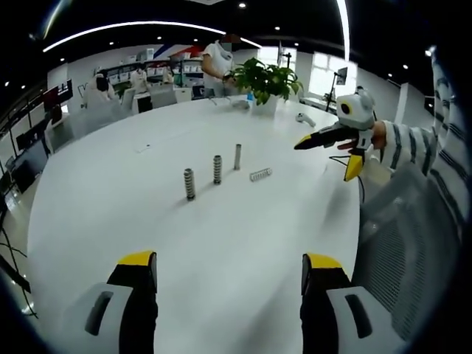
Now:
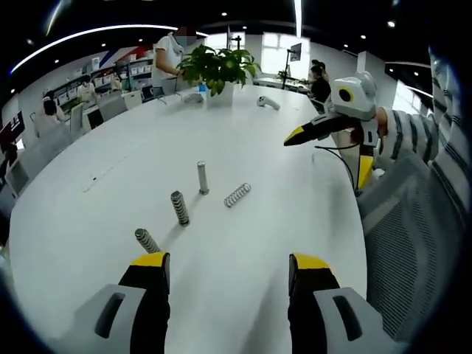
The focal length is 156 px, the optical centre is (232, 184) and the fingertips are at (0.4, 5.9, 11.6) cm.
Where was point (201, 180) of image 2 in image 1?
[236, 158]
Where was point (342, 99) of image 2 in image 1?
[343, 112]
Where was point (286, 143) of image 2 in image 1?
[296, 147]
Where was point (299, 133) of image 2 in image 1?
[307, 139]
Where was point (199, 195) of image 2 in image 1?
[232, 169]
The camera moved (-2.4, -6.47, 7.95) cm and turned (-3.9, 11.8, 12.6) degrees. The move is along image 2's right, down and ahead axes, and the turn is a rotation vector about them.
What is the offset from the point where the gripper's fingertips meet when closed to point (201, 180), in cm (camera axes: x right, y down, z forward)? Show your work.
In image 1: (236, 158)
Lens distortion: small
Without the rotation = (236, 158) rotated by (3.9, -11.8, -12.6) degrees = (196, 150)
Parallax in y = 150 - 180 = -30 px
Pixels from centre = 150 - 184 = -34 px
Depth = (focal length · move down - pixels from centre · move ahead) / parallax = (156 · (-6.47) - (-34) · 7.95) / (-30) = (-1009.32 - (-270.3)) / (-30) = -739.02 / (-30) = 24.6 cm
Right of the camera = (x - centre x) · depth / focal length = (201 - 232) · 24.6 / 156 = -4.9 cm
Down from the camera = (y - centre y) · depth / focal length = (180 - 184) · 24.6 / 156 = -0.6 cm
From the fingertips = (right, down, depth) - fingertips = (-4.9, -0.6, 24.6) - (0.4, 5.9, 11.6) = (-5.3, -6.5, 13.0) cm
Between the fingers? no
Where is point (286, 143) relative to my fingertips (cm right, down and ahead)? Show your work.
In image 1: (296, 147)
Lens distortion: too large to triangulate
Depth by eye ≈ 26.8 cm
Right of the camera ≈ 9.9 cm
Down from the camera ≈ -7.4 cm
From the fingertips = (right, down, depth) - fingertips = (9.9, -7.4, 26.8) - (0.4, 5.9, 11.6) = (9.5, -13.3, 15.2) cm
Between the fingers? no
